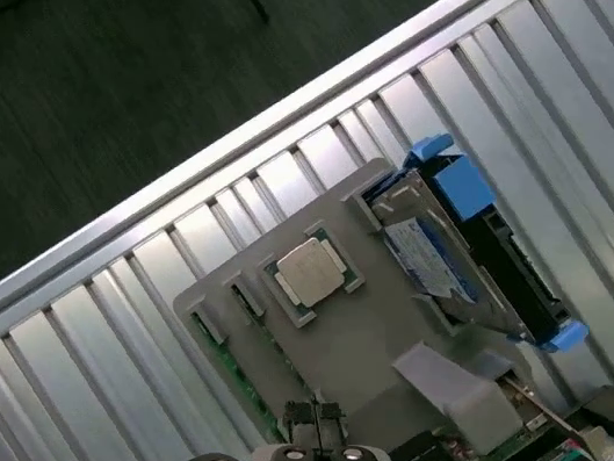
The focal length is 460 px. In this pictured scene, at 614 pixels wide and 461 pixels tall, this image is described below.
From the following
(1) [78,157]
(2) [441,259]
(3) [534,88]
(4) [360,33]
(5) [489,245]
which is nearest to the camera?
(5) [489,245]

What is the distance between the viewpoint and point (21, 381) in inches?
13.90

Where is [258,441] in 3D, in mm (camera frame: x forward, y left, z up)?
(358, 39, -169)

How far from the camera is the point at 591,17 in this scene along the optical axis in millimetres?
398

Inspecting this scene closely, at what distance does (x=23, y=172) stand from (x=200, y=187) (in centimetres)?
106.4

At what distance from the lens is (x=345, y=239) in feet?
1.201

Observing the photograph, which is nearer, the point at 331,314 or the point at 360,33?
the point at 331,314

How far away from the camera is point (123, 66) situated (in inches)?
48.55

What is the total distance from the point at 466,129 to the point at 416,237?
0.152 metres

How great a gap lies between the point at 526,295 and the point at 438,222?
5.4 cm

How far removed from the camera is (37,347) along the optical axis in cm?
35.5

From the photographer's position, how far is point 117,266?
1.194 feet

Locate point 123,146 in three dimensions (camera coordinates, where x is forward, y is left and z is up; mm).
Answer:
(1210, 490, 223)

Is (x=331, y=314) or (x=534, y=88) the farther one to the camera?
(x=534, y=88)

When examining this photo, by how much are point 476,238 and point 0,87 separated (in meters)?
1.405

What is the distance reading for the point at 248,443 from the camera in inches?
14.12

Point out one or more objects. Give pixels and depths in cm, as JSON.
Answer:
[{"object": "ram", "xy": [232, 361], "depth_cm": 34.7}, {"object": "ribbed aluminium worktop", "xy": [94, 346], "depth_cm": 35.8}, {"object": "blue plastic carrier", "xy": [467, 191], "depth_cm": 21.8}, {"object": "grey plastic holder tray", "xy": [368, 351], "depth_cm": 36.1}, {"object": "square silver processor chip", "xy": [315, 272], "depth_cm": 35.0}]

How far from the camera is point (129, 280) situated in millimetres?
364
